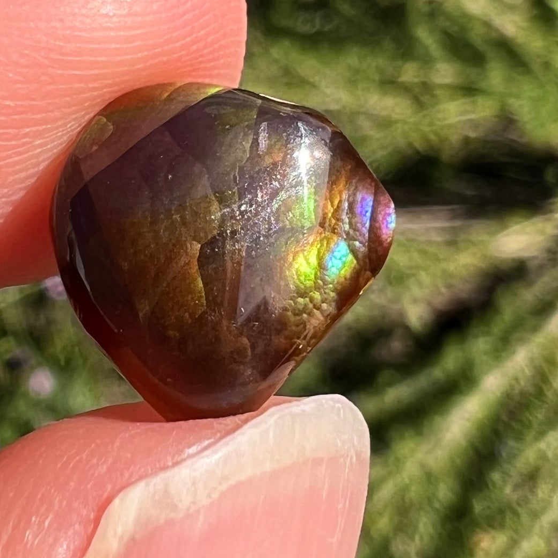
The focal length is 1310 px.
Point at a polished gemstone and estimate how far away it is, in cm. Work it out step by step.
Pixel: (213, 239)
Opposite edges: (108, 354), (327, 121)
Apparent span = √((327 − 108)² + (354 − 121)²) = 320 px
Physical span ≈ 1.1 cm
Depth = focal length × physical span / apparent span = 1310 × 1.1 / 320 = 4.5 cm
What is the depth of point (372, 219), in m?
0.046
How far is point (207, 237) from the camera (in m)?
0.044
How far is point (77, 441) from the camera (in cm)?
4.6
